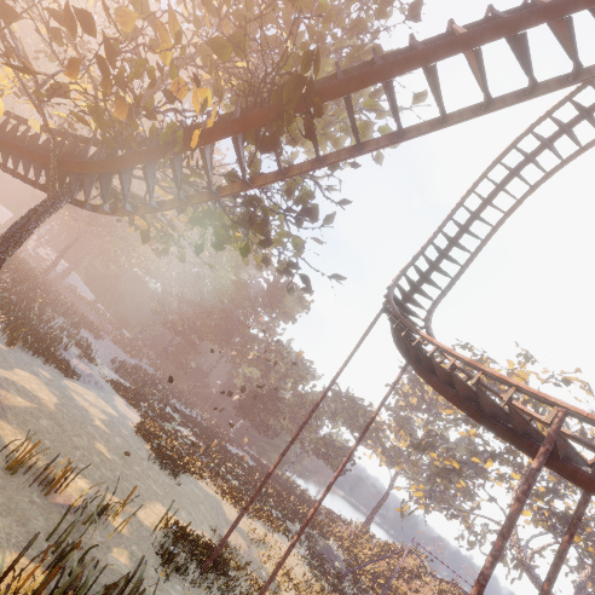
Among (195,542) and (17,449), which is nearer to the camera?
(17,449)

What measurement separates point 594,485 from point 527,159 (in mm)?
15656

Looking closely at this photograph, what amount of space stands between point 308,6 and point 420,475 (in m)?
64.2

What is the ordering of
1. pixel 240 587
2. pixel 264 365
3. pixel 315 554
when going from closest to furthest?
pixel 240 587 → pixel 315 554 → pixel 264 365

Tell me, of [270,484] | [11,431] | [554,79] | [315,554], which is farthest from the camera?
[270,484]

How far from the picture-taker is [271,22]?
12.1 meters

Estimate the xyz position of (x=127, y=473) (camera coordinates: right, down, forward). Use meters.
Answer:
(-7.20, 7.41, 16.04)

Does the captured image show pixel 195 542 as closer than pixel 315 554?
Yes

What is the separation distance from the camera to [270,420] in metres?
55.5

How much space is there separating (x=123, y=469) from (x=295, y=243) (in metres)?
11.9

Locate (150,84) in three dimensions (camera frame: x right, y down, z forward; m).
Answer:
(-3.04, -4.40, 7.75)

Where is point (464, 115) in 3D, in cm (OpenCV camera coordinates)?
(359, -393, 851)

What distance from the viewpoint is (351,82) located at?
8204mm

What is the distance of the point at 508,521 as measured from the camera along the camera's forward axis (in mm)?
7080

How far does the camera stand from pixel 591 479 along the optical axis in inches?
303

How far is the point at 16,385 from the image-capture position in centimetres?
1541

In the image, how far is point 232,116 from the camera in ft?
30.7

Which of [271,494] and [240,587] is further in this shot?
[271,494]

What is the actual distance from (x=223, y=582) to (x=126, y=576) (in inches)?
210

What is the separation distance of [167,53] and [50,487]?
39.5 ft

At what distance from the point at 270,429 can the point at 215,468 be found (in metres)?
23.2

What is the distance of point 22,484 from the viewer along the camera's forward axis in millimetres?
10076

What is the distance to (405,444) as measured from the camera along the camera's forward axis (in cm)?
6387
